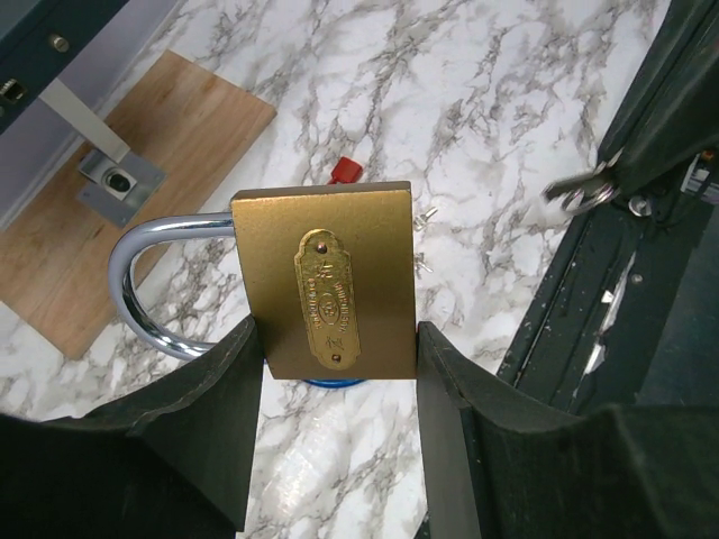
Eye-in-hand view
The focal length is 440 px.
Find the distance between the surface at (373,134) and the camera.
Close to 0.629m.
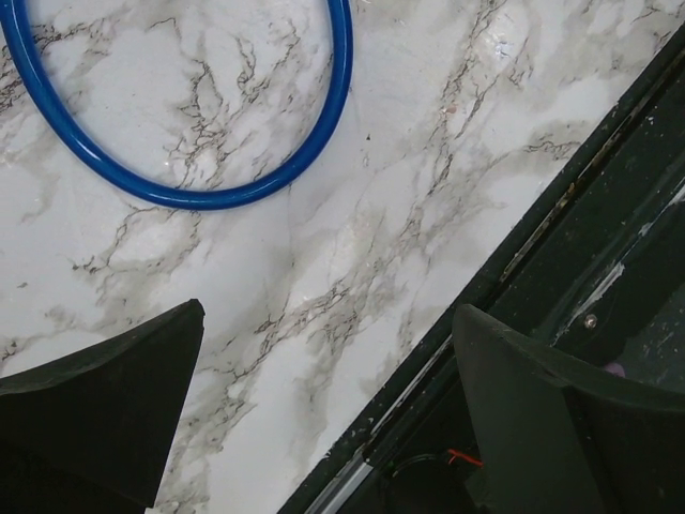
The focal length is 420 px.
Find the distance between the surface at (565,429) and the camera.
Close to 0.074m.
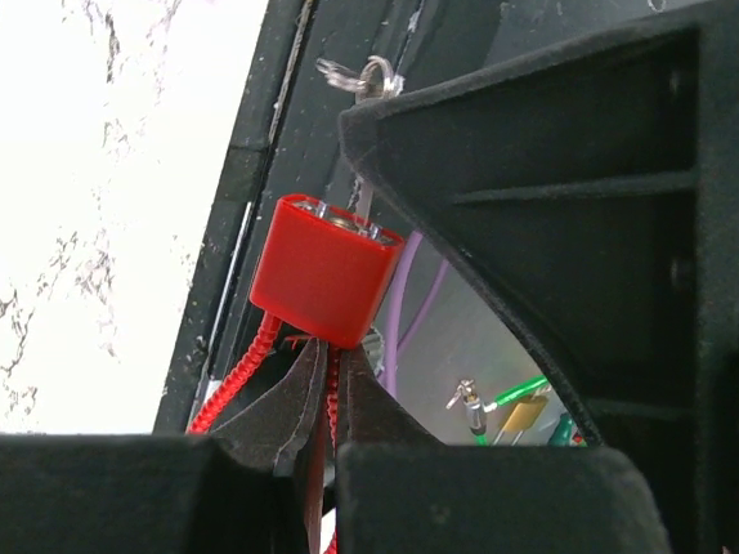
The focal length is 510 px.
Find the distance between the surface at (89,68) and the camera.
Close to 0.242m.
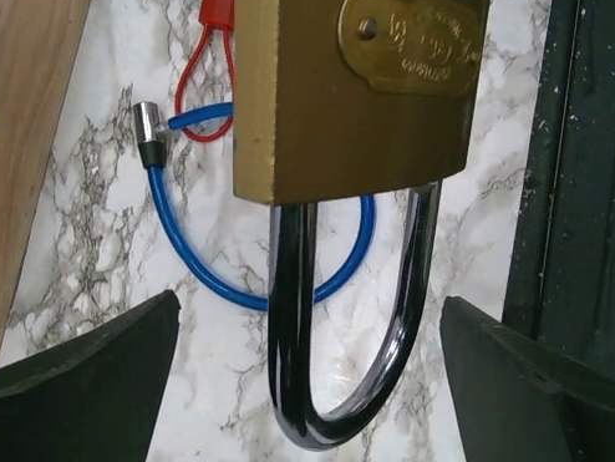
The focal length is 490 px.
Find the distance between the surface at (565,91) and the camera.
Close to 0.393m.
